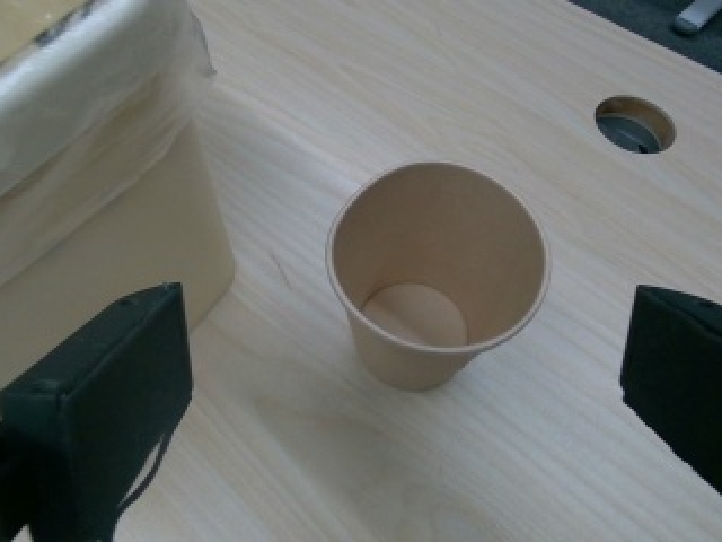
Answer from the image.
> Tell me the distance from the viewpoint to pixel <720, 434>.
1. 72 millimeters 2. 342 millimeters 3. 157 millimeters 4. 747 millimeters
1
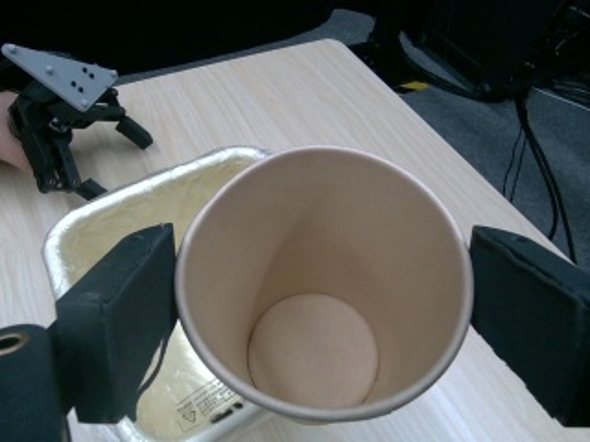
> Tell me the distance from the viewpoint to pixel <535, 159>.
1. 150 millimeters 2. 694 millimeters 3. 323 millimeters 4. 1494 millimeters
4
